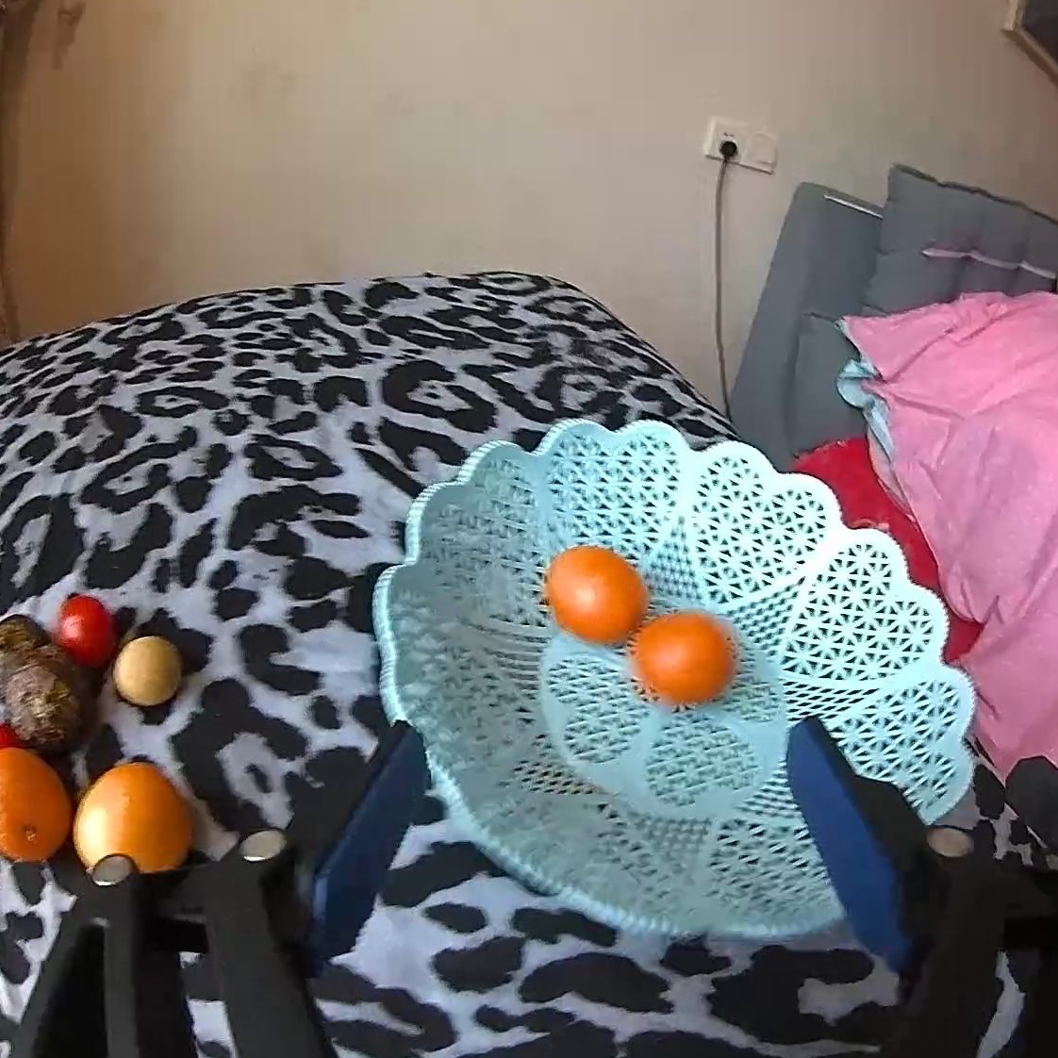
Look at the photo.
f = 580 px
Prompt: Is a finger opening of 3 cm wide enough for the orange at pixel (593, 590)?
(A) Yes
(B) No
Response: B

Prompt: If the robot picked up the yellowish fruit at pixel (148, 667), which horizontal direction would it need to carry it to reach the orange at pixel (593, 590)?
(A) right
(B) left
Response: A

